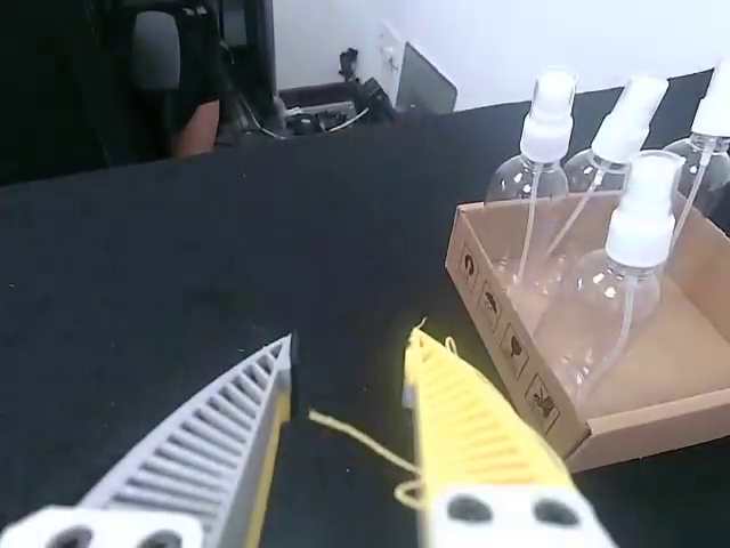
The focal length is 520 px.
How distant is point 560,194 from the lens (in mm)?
251

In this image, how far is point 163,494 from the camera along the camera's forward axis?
80 mm

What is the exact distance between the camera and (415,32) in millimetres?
1137

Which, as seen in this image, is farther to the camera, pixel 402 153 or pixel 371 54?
pixel 371 54

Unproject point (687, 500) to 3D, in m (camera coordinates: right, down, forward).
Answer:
(0.150, 0.104, 0.230)

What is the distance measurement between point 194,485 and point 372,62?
1.420m

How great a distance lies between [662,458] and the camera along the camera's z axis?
0.793 ft

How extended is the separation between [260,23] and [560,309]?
127.0 cm

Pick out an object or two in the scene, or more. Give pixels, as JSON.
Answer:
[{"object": "chair", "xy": [155, 54]}]

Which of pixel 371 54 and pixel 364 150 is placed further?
pixel 371 54

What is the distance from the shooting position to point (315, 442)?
0.240 m

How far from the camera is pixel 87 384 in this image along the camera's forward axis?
0.825ft

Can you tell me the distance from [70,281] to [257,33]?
1183 millimetres

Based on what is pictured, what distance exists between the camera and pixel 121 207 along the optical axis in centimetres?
33.3

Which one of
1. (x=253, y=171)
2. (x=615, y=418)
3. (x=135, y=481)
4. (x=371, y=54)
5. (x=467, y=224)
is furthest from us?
(x=371, y=54)

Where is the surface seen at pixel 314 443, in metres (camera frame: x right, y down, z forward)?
(-0.017, 0.082, 0.239)

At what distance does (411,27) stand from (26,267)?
1.051 metres

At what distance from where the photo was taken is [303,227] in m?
0.332
